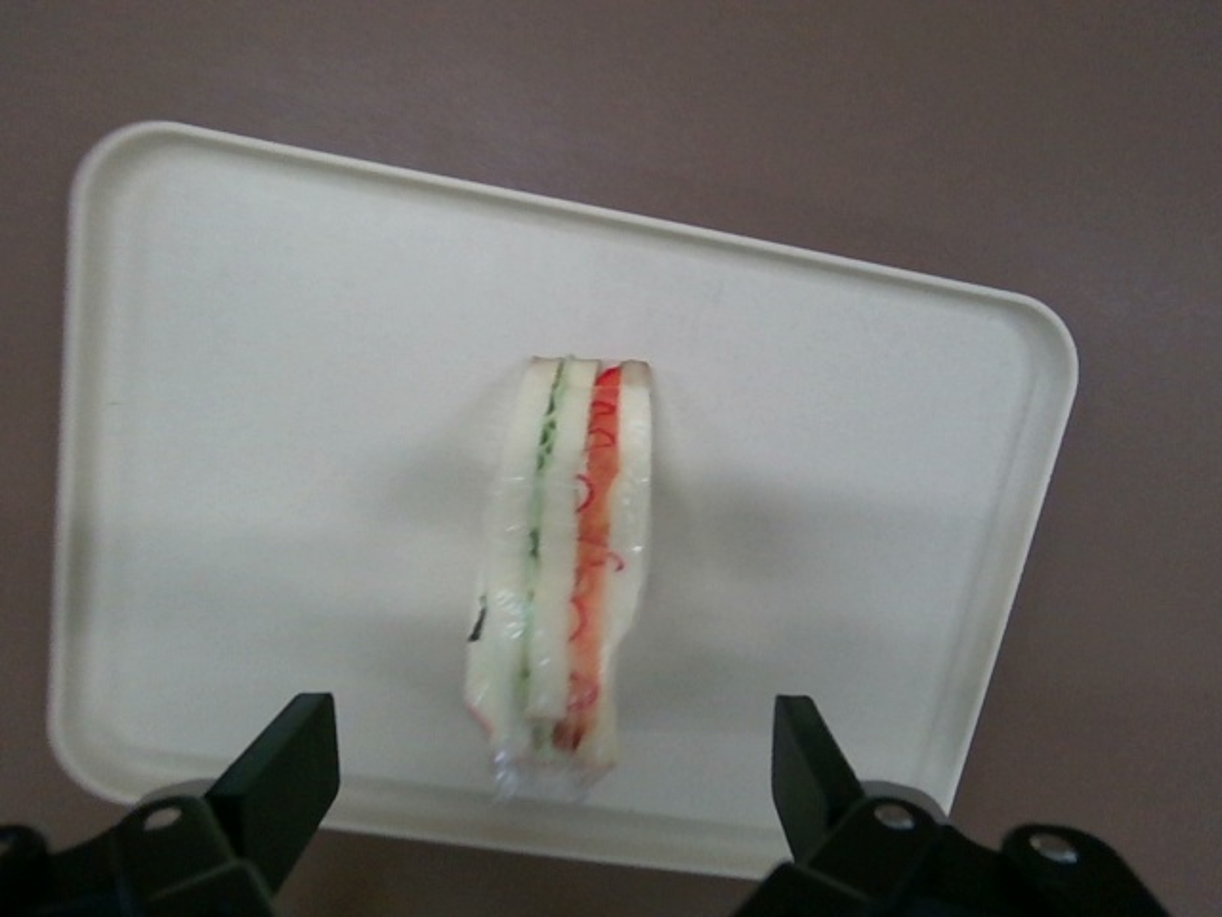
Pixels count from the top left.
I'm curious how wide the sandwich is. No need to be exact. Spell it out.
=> Five centimetres
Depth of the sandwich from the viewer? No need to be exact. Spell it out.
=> Twenty-three centimetres
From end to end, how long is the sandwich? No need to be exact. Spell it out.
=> Fifteen centimetres
